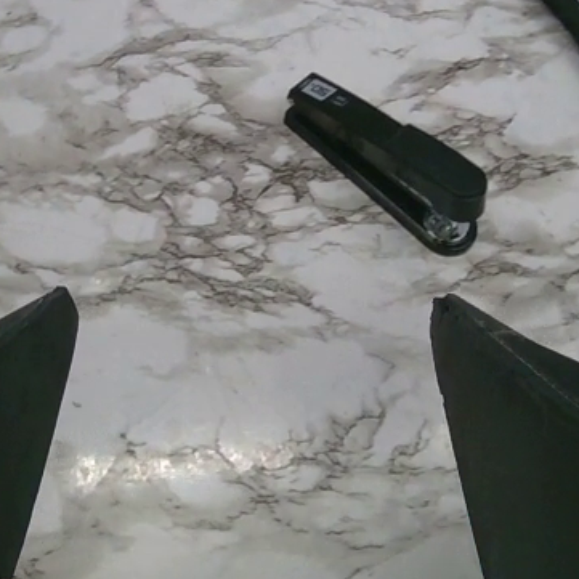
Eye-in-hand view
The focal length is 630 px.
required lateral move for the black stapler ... Right.
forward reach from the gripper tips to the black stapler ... 0.181 m.
